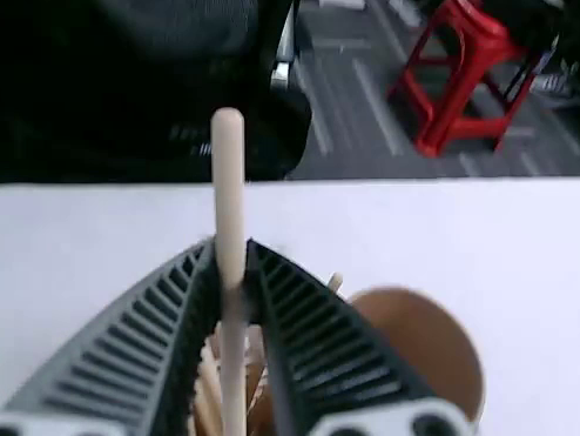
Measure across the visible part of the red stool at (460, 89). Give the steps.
Real size ≈ 48.5 cm
Opposite edges: (424, 155), (498, 23)
Size in pixels = √((498 − 424)² + (155 − 23)²) = 151 px
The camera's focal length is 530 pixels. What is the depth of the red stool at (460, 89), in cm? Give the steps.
Distance = focal length × real size / size in pixels = 530 × 48.5 / 151 = 170.2 cm
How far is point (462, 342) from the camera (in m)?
0.26
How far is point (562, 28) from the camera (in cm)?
160.3
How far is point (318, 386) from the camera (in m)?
0.09
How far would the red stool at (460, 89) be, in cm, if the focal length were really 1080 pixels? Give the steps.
Distance = focal length × real size / size in pixels = 1080 × 48.5 / 151 = 346.9 cm
